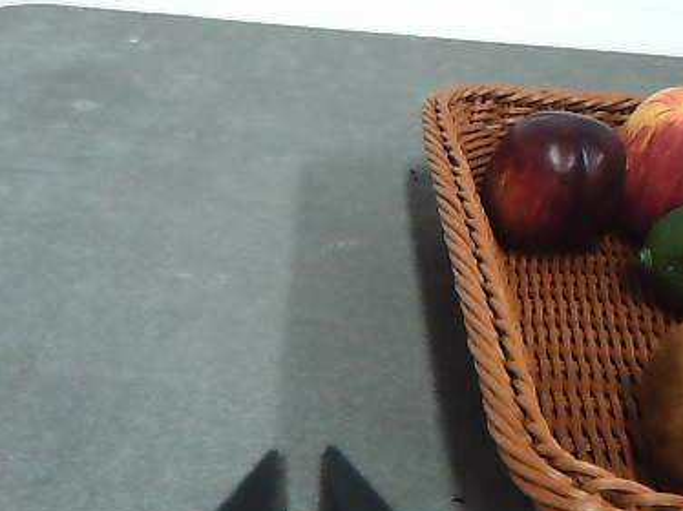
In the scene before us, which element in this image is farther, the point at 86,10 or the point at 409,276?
the point at 86,10

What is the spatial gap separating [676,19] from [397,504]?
1.951 ft

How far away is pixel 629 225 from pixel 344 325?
0.489 feet

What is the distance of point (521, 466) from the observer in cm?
20.8

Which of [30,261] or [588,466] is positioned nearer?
[588,466]

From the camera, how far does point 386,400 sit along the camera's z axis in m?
0.31

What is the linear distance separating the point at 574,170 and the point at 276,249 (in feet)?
0.46

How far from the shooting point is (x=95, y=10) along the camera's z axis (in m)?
0.71

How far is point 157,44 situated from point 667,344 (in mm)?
486

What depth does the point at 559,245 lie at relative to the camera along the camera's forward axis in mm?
384

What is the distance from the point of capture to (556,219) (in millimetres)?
374

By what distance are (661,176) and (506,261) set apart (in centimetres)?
7.6

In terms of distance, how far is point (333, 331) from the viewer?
34.6cm

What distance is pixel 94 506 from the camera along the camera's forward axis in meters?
0.26

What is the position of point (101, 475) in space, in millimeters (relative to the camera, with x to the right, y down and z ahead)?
(-78, 72, 267)

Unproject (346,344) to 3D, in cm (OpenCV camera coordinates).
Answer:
(0.2, 3.6, 34.0)

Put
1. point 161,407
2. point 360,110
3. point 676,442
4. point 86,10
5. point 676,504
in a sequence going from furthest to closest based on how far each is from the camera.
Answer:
point 86,10 → point 360,110 → point 161,407 → point 676,442 → point 676,504

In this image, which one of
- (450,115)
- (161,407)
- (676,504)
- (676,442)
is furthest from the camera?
(450,115)

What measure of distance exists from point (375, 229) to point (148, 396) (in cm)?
16.6

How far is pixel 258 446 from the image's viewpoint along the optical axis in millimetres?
285

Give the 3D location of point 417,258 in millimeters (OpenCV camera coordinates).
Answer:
(37, 1, 404)

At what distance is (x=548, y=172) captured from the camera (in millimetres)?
368

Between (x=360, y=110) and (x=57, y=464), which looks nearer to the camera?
(x=57, y=464)
